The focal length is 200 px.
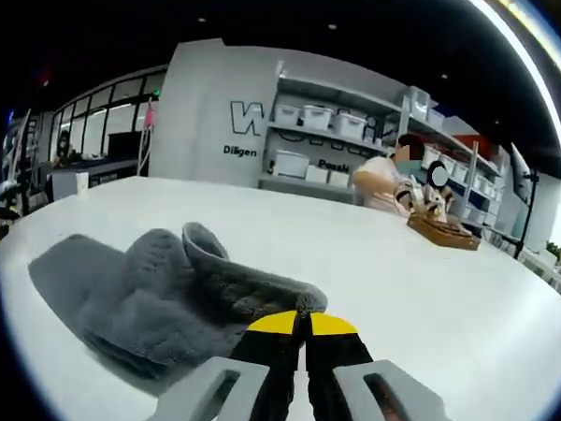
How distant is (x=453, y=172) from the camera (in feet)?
6.676

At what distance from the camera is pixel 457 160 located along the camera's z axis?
2.446 metres

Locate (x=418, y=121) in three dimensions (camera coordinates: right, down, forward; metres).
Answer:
(1.694, -1.165, 1.859)

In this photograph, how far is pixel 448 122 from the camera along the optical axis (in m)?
2.406

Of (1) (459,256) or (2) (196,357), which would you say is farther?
(1) (459,256)

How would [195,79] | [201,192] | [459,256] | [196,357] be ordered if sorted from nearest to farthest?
1. [196,357]
2. [459,256]
3. [201,192]
4. [195,79]

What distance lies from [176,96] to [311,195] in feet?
7.963

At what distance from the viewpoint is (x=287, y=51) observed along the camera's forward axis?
217.5 cm

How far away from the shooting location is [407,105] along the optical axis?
176.0cm

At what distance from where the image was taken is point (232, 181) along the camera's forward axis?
105.15 inches

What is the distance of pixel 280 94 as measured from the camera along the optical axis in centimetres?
234.6

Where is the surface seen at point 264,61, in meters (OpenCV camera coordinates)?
(-0.277, -2.115, 2.215)

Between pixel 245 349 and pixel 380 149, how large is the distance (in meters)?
2.323

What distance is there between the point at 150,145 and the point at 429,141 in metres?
4.305

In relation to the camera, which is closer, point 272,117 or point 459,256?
point 459,256

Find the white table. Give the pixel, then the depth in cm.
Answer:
[408, 288], 30.3 cm

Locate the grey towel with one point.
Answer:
(155, 293)

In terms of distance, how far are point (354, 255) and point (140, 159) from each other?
116.10 inches

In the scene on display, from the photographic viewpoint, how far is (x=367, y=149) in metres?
2.539
